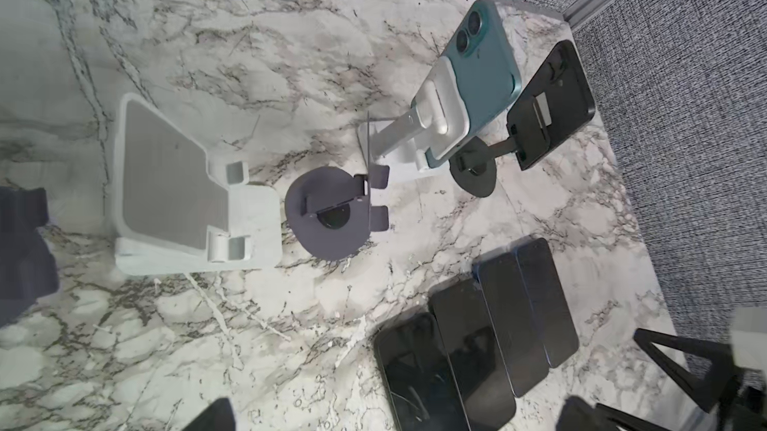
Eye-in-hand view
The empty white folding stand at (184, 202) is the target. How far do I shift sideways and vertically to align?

4.5 in to the left; 0.4 in up.

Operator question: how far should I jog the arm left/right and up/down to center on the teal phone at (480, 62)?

2.6 in to the right; 2.8 in up.

